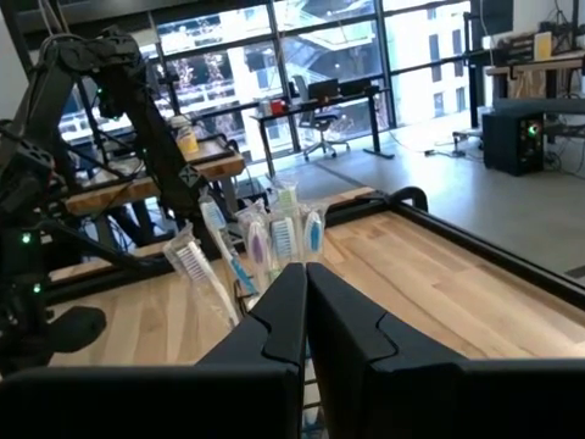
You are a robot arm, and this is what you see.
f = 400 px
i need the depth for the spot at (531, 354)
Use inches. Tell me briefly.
Roughly 15.5 inches from the viewpoint.
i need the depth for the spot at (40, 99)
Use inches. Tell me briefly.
Roughly 17.7 inches from the viewpoint.
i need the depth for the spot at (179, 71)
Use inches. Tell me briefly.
Roughly 170.1 inches from the viewpoint.
